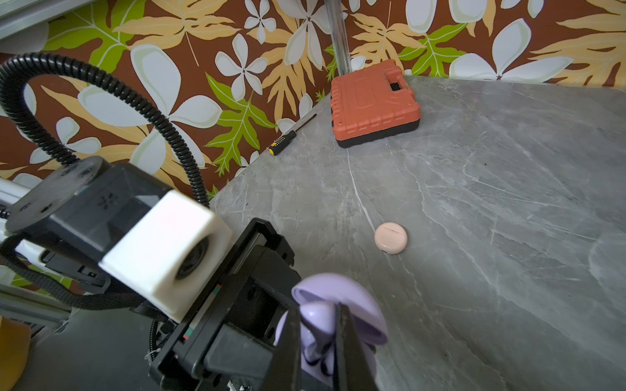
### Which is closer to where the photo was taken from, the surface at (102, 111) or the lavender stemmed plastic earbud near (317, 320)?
the lavender stemmed plastic earbud near (317, 320)

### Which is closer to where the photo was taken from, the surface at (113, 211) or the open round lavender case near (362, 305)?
the surface at (113, 211)

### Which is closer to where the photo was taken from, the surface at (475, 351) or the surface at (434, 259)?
the surface at (475, 351)

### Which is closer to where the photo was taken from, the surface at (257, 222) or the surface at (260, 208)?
the surface at (257, 222)

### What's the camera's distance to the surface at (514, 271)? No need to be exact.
0.28 m

